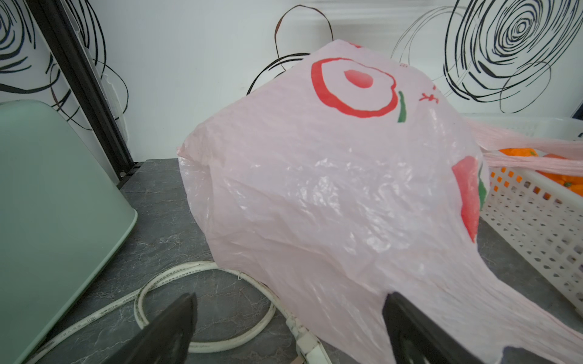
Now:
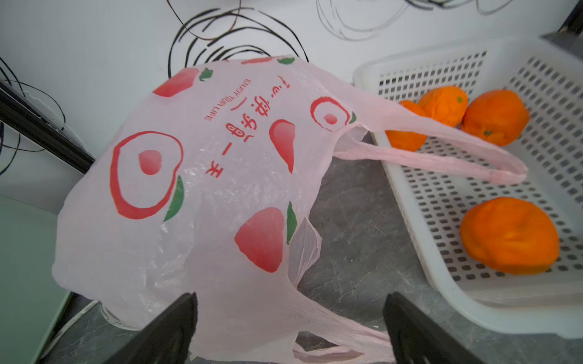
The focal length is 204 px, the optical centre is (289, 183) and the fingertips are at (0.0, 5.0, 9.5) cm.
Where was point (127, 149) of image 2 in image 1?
[329, 66]
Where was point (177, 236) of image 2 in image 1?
[418, 138]
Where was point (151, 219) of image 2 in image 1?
[379, 119]
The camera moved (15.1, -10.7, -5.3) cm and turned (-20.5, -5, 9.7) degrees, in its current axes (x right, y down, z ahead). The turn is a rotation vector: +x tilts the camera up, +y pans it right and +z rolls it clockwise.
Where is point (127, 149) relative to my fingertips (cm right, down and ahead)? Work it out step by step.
Same point in image 1: (329, 66)
Lens distortion: small
Without the rotation = (329, 66) rotated by (20.5, 5, -9.7) degrees = (330, -78)
Disparity in y = -78 - 149 = -227 px
Pixels from centre = -78 - 183 = -261 px
Depth = (focal length * move down - pixels from centre * move ahead) / disparity = (204 * (-10.7) - (-261) * (-5.3)) / (-227) = (-2182.8 - 1383.3) / (-227) = -3566.1 / (-227) = 15.7 cm
Right of the camera = (x - centre x) * depth / focal length = (127 - 289) * 15.7 / 204 = -12.5 cm
Down from the camera = (y - centre y) * depth / focal length = (149 - 183) * 15.7 / 204 = -2.6 cm
Offset = (right, down, depth) - fingertips = (-12.5, -2.6, 15.7) - (0.0, 5.0, 9.5) = (-12.5, -7.6, 6.2) cm
Between the fingers? no
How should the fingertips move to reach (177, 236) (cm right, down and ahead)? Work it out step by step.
Same point in image 1: (418, 138)
Lens distortion: small
Without the rotation = (418, 138) rotated by (20.5, 5, -9.7) degrees = (454, 13)
Disparity in x = 454 - 177 = 277 px
Pixels from centre = 454 - 289 = 165 px
Depth = (focal length * move right - pixels from centre * move ahead) / disparity = (204 * 15.1 - 165 * (-5.3)) / 277 = (3080.4 - (-874.5)) / 277 = 3954.9 / 277 = 14.3 cm
Right of the camera ~ -7.9 cm
Down from the camera ~ 3.5 cm
Offset = (right, down, depth) - fingertips = (-7.9, 3.5, 14.3) - (0.0, 5.0, 9.5) = (-7.9, -1.5, 4.8) cm
Between the fingers? no
